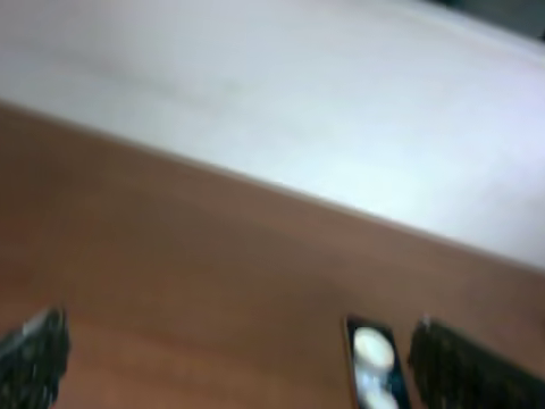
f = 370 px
(1) Say whether the pale wall seen at x=279, y=92 is located less than 300 millimeters from the camera that shot this.
Solution: No.
(2) If you measured straight from the phone seen at x=372, y=362 to the pale wall seen at x=279, y=92 with a ruler, what would you get?
Solution: Roughly 458 millimeters.
(3) how much behind the phone seen at x=372, y=362 is the point at x=263, y=58
Solution: Roughly 164 millimeters.
(4) How far does the point at x=184, y=75 lie from the point of view of this shot?
Solution: Roughly 649 millimeters.
(5) Who's closer to the camera, the point at x=494, y=310 or the point at x=462, y=191?
Solution: The point at x=494, y=310.
(6) Looking at this photo, is the point at x=327, y=374 or the point at x=349, y=101 farther from where the picture was taken?
Solution: The point at x=349, y=101.
(7) From where this photo was taken, how far away is the point at x=283, y=245?
Solution: Roughly 609 millimeters.
(8) Measure how far the point at x=184, y=75 and the point at x=263, y=58 are from each other.
Solution: Roughly 145 millimeters.
